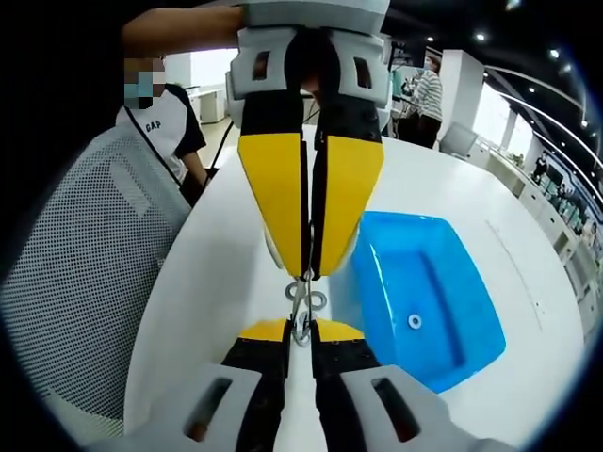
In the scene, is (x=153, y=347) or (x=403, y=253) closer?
(x=153, y=347)

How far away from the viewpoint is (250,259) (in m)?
0.20

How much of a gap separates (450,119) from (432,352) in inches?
168.43

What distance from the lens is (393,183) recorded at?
0.35 meters

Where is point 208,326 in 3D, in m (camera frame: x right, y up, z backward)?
(-0.080, -0.082, -0.141)

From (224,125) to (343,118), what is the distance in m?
3.96

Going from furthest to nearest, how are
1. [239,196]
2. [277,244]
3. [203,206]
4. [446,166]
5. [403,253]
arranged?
[446,166] → [239,196] → [203,206] → [403,253] → [277,244]

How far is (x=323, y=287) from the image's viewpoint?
18.2 centimetres

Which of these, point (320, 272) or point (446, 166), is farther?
point (446, 166)

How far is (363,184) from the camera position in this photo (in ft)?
0.20

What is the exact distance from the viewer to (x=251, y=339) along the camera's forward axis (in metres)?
0.08

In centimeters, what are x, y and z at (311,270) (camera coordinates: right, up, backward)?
(0.3, -1.4, -6.7)

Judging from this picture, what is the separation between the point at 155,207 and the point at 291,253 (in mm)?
234

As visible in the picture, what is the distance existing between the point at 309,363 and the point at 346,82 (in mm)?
177

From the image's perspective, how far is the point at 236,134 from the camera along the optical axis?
2731 millimetres

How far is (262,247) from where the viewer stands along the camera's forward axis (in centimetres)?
21.3

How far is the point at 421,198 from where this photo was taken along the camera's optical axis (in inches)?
12.89
